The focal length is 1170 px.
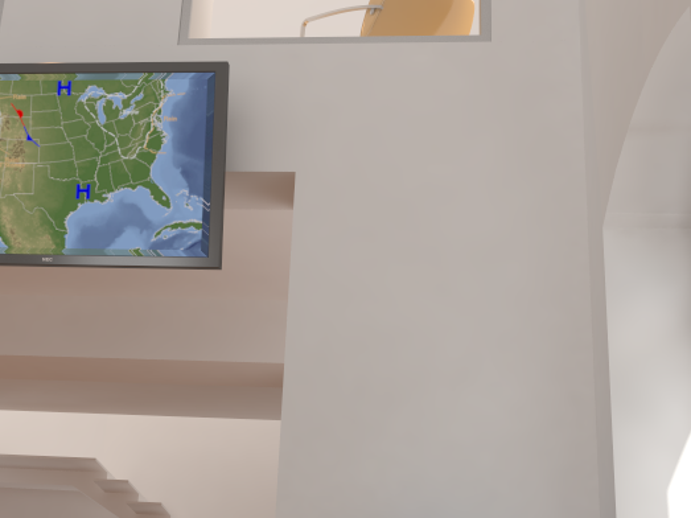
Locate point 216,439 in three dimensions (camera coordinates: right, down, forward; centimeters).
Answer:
(-121, 168, 1083)

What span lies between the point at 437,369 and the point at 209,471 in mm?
6746

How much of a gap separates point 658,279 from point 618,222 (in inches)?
9.4

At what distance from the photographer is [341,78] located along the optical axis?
486 centimetres

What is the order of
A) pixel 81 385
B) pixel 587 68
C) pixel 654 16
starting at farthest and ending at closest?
pixel 81 385 → pixel 587 68 → pixel 654 16

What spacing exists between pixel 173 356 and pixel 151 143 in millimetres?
2658

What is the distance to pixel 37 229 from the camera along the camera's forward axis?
4538 mm

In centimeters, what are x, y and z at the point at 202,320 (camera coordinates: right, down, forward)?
(-87, 37, 709)

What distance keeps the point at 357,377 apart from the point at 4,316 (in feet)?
11.6

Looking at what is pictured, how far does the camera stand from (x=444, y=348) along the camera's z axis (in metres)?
4.38

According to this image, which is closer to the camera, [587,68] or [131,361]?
[587,68]

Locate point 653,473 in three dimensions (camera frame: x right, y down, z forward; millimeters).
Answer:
(984, 692, 3868)

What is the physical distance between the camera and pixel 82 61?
16.2 feet

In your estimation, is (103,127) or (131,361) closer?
(103,127)

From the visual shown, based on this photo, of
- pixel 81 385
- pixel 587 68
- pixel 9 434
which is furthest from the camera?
pixel 9 434

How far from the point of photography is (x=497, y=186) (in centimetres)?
464

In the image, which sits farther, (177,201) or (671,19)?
(177,201)

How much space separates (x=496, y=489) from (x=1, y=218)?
2.16 meters

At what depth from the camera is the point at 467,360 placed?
4360 millimetres

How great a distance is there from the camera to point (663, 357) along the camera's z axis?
402 cm

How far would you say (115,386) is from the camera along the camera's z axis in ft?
29.4

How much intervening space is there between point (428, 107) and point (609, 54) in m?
0.85

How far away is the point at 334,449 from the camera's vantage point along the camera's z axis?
13.9ft
